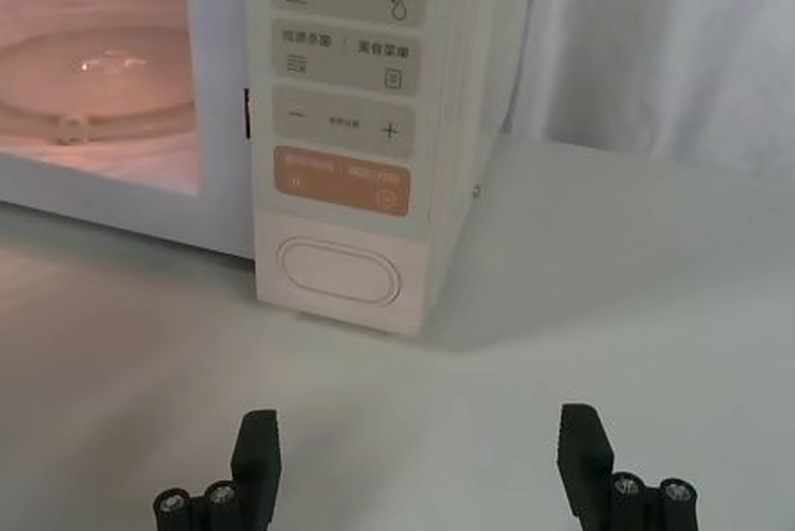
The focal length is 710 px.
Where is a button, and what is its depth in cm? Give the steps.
Position in the image: (342, 272)
Edges: (278, 258), (399, 282)
Size in pixels = √((399 − 278)² + (282 − 258)²) = 123 px
Physical size ≈ 5.7 cm
Depth = focal length × physical size ÷ size in pixels = 710 × 5.7 ÷ 123 = 32.9 cm
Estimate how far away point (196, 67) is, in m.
0.29
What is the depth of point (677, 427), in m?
0.31
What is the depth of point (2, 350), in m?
0.32
